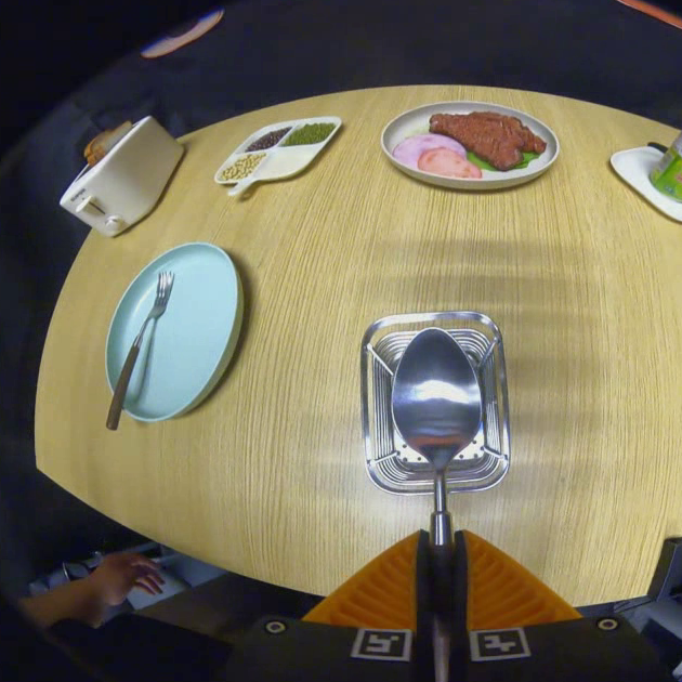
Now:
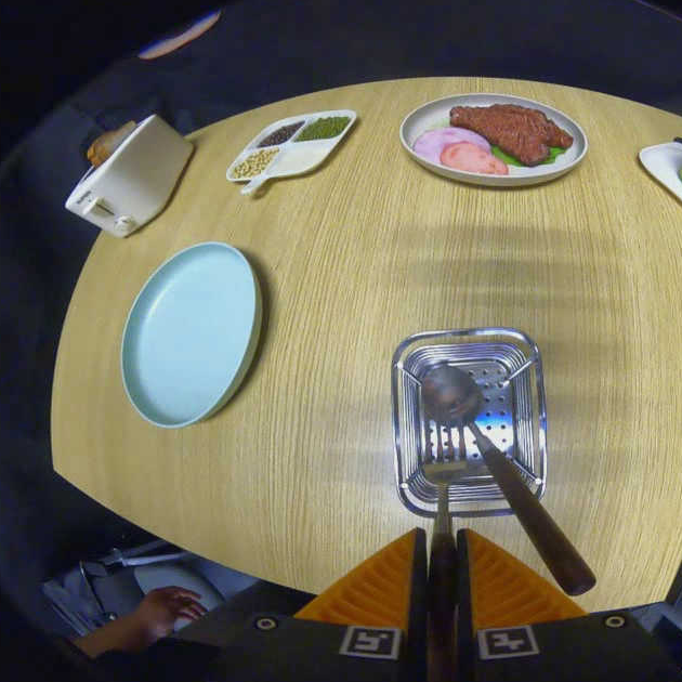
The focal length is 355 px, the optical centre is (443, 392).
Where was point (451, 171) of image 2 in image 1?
[428, 175]
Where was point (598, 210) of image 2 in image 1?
[567, 212]
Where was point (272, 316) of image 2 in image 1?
[252, 312]
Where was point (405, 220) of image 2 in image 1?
[382, 221]
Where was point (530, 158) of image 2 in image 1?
[504, 163]
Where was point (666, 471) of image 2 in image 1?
[637, 461]
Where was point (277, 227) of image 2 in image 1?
[261, 229]
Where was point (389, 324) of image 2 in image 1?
[364, 317]
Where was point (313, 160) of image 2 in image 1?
[298, 165]
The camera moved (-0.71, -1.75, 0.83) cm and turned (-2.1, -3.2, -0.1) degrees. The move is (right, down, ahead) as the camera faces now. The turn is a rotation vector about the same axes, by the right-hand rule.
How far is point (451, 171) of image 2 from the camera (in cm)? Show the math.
Match in image 1: (428, 175)
Lens distortion: too large to triangulate
Estimated depth ≈ 26.9 cm
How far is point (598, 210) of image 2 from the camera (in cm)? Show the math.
Match in image 1: (567, 212)
Lens distortion: too large to triangulate
Estimated depth ≈ 27.6 cm
